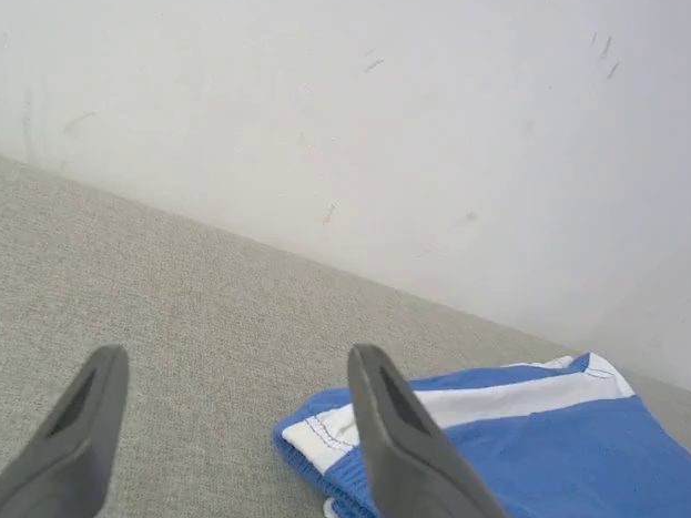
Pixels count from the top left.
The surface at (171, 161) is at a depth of 18.0 inches.
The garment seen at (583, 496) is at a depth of 10.2 inches.
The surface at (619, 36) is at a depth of 18.6 inches.
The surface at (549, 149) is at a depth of 20.2 inches.
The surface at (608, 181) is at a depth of 21.3 inches.
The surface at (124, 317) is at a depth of 9.6 inches.
